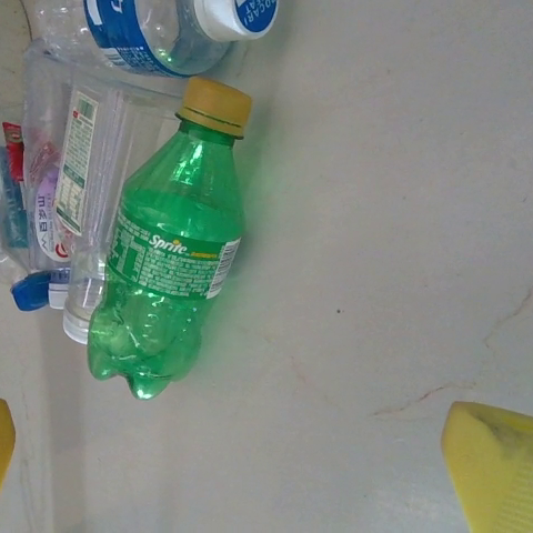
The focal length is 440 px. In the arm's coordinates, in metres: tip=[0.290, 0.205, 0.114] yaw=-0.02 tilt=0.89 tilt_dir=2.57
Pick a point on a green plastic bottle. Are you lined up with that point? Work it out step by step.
Green plastic bottle: at (178, 230)
Spot straight below the gripper: (422, 348)
Gap right in the image ~ -0.083 m
Gap up in the image ~ 0.044 m
Image right, in the arm's axes = (cos(yaw), sin(yaw)) = (cos(-0.02), sin(-0.02)) = (1.000, -0.020)
Image up, in the arm's axes = (-sin(yaw), cos(yaw)) = (0.020, 1.000)
Move = gap right * image right + gap up * image up = -0.083 * (1.000, -0.020) + 0.044 * (0.020, 1.000) = (-0.082, 0.046) m
Goal = tip + move = (0.290, 0.205) + (-0.082, 0.046) = (0.208, 0.251) m
Length of the move = sqrt((-0.082)**2 + 0.046**2) = 0.094 m
Lined up (within 0.02 m)? 0.094 >= 0.02, so no
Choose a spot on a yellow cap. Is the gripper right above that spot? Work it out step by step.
Yellow cap: at (213, 104)
Spot straight below the gripper: (422, 348)
Gap right in the image ~ -0.071 m
Gap up in the image ~ 0.097 m
Image right, in the arm's axes = (cos(yaw), sin(yaw)) = (cos(-0.02), sin(-0.02)) = (1.000, -0.020)
Image up, in the arm's axes = (-sin(yaw), cos(yaw)) = (0.020, 1.000)
Move = gap right * image right + gap up * image up = -0.071 * (1.000, -0.020) + 0.097 * (0.020, 1.000) = (-0.069, 0.098) m
Goal = tip + move = (0.290, 0.205) + (-0.069, 0.098) = (0.221, 0.303) m
Length of the move = sqrt((-0.069)**2 + 0.098**2) = 0.120 m
Lined up (within 0.02 m)? 0.120 >= 0.02, so no
